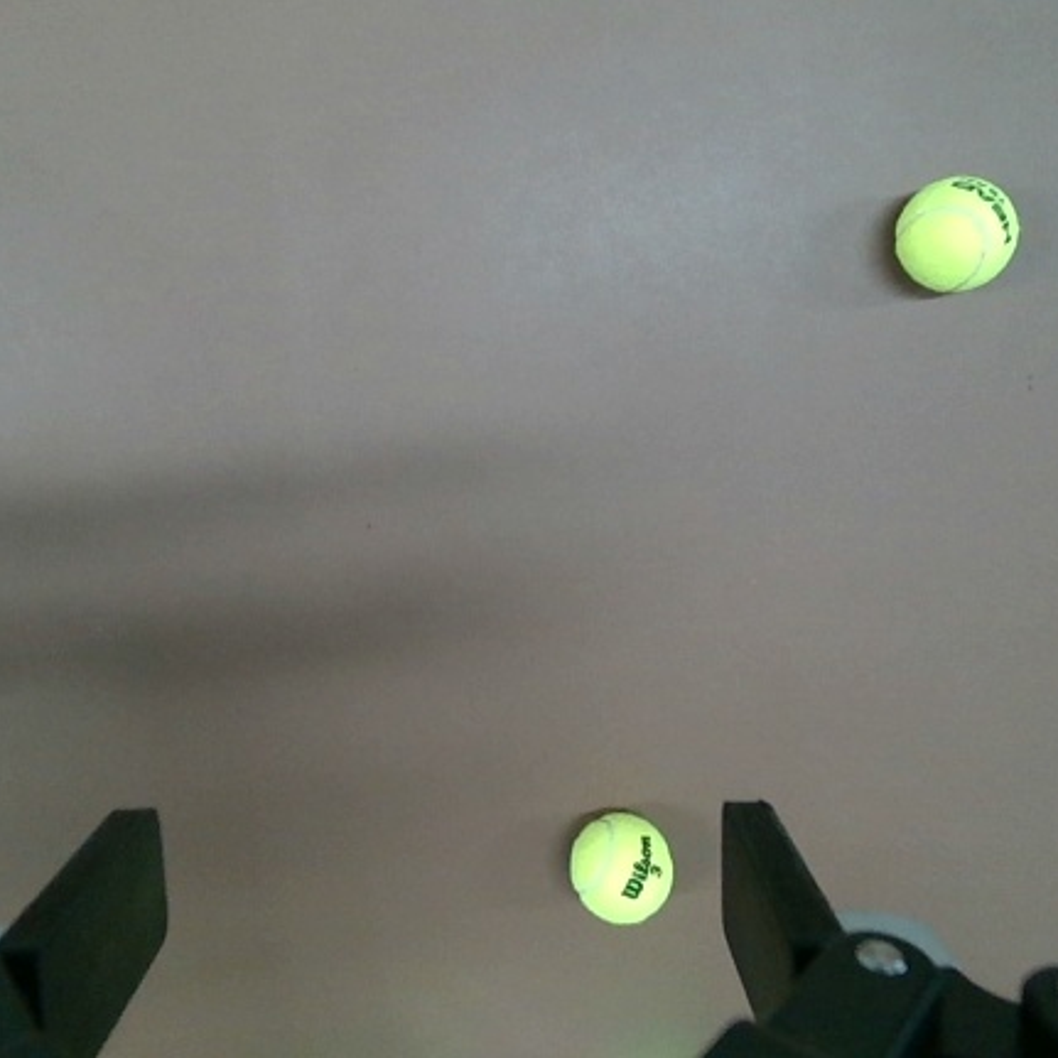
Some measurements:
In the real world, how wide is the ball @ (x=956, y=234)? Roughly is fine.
About 7 centimetres.
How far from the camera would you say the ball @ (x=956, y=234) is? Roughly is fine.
About 54 centimetres.
